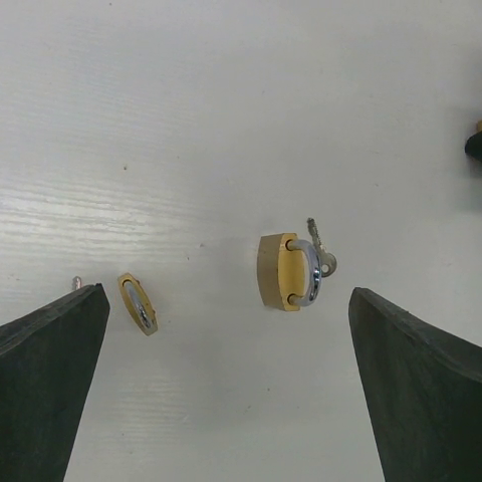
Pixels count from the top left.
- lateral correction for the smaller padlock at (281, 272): Right
